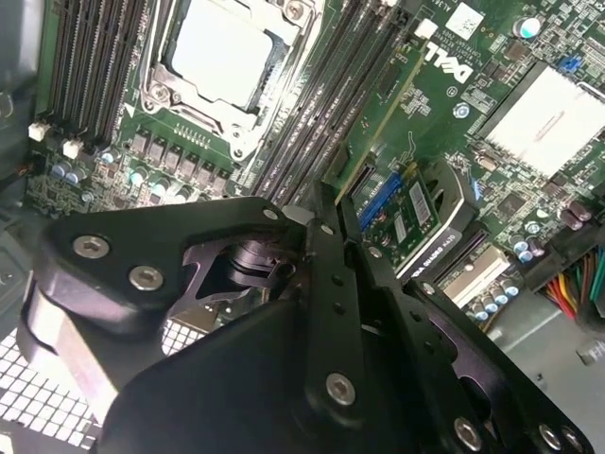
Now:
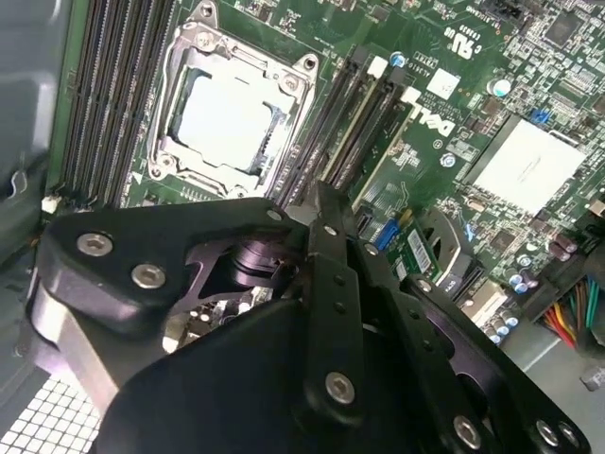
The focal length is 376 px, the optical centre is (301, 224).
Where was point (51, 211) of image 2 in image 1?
[38, 139]
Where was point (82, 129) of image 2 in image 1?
[71, 51]
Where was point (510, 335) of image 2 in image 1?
[509, 304]
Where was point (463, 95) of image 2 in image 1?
[486, 35]
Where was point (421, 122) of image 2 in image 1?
[436, 65]
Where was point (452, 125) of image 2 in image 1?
[470, 70]
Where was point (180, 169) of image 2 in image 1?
[173, 103]
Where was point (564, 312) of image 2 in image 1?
[569, 283]
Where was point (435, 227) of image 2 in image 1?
[439, 179]
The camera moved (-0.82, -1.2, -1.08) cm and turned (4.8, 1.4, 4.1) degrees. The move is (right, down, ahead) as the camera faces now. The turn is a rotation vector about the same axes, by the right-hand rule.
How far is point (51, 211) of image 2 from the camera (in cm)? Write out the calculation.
Same point in image 1: (38, 139)
Lens distortion: small
With the camera's turn undone = (38, 139) rotated by (-4.8, -1.4, -4.1) degrees = (23, 190)
Disparity in x = 23 - 51 = -28 px
Pixels from centre = 23 - 301 = -278 px
Depth = (focal length * move right - pixels from centre * move ahead) / disparity = (376 * (-0.82) - (-278) * (-1.08)) / (-28) = (-308.32 - 300.24) / (-28) = -608.56 / (-28) = 21.7 cm
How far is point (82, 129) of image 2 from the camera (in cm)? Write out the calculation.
Same point in image 1: (71, 51)
Lens distortion: small
With the camera's turn undone = (71, 51) rotated by (-4.8, -1.4, -4.1) degrees = (55, 102)
Disparity in x = 55 - 82 = -27 px
Pixels from centre = 55 - 301 = -246 px
Depth = (focal length * move right - pixels from centre * move ahead) / disparity = (376 * (-0.82) - (-246) * (-1.08)) / (-27) = (-308.32 - 265.68) / (-27) = -574 / (-27) = 21.3 cm
